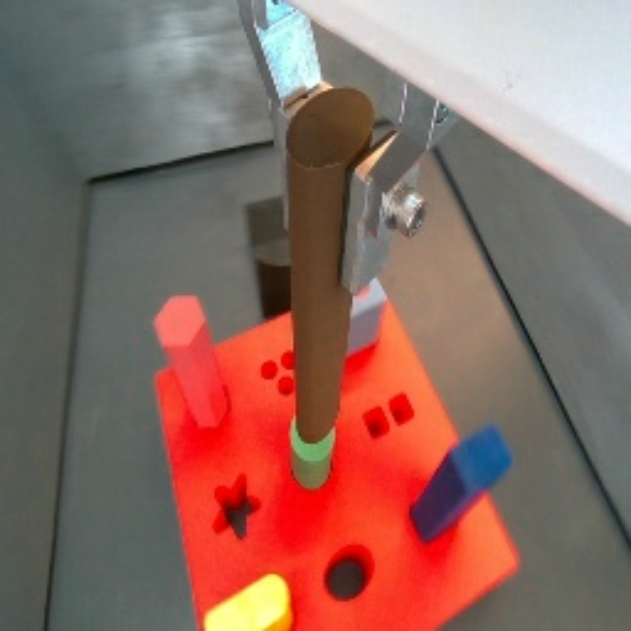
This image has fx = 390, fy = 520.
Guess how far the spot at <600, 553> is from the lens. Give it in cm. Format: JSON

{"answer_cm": 33.5}

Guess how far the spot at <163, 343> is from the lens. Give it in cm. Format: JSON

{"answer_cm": 24.9}

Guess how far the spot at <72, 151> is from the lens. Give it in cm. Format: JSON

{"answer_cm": 52.0}

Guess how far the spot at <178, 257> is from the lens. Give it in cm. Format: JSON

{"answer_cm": 47.9}

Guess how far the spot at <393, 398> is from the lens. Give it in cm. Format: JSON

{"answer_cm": 34.7}

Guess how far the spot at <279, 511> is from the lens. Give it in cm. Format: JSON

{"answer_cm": 30.2}

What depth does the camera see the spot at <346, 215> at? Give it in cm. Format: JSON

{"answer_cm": 12.6}

